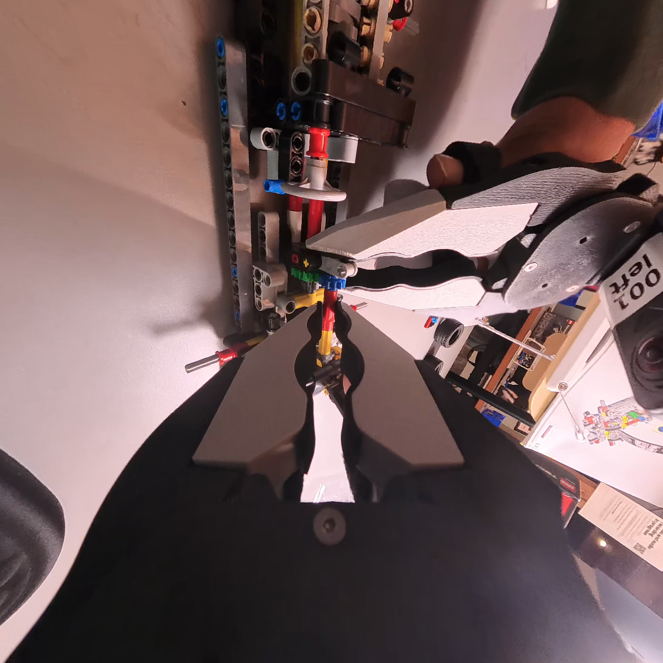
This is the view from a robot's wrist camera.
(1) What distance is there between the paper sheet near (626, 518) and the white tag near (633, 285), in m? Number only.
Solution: 2.719
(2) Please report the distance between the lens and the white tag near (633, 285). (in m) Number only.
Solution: 0.133
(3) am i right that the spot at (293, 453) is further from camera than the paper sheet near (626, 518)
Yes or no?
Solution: no
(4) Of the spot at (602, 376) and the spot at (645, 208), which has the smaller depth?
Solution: spot at (645, 208)
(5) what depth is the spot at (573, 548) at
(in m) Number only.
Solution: 2.765
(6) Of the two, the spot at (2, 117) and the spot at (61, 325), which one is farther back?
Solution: spot at (61, 325)
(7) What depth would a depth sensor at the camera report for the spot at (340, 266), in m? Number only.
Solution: 0.132
